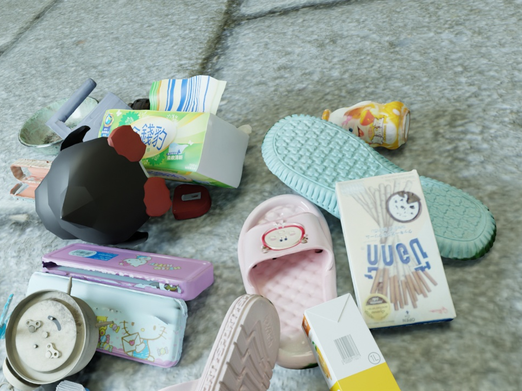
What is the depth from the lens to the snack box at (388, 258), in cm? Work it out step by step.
Edge pixels: (378, 175), (409, 324)
Actual span across the view ≈ 15.0 cm
Apparent span = √((409 − 378)² + (324 − 175)²) = 152 px
Focal length ≈ 500 px
Distance from the camera = focal length × actual span ÷ apparent span = 500 × 15.0 ÷ 152 = 49.3 cm
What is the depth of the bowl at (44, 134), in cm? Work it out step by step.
Edge pixels: (90, 97), (43, 154)
Actual span across the view ≈ 13.4 cm
Apparent span = √((90 − 43)² + (154 − 97)²) = 74 px
Distance from the camera = focal length × actual span ÷ apparent span = 500 × 13.4 ÷ 74 = 90.5 cm
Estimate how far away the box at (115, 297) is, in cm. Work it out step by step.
Edge pixels: (26, 289), (187, 317)
Actual span across the view ≈ 18.7 cm
Apparent span = √((187 − 26)² + (317 − 289)²) = 163 px
Distance from the camera = focal length × actual span ÷ apparent span = 500 × 18.7 ÷ 163 = 57.4 cm
